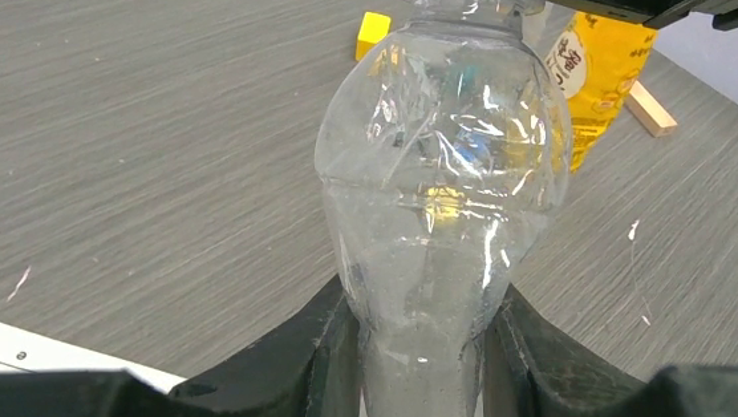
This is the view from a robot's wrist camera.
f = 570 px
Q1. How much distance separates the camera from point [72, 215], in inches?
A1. 16.0 in or so.

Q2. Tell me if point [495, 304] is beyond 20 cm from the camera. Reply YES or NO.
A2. NO

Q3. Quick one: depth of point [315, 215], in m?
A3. That's 0.432 m.

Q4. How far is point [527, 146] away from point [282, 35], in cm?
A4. Close to 50.5 cm.

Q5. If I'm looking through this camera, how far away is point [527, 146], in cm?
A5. Estimated at 10.5 cm.

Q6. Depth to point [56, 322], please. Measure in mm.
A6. That's 356 mm.

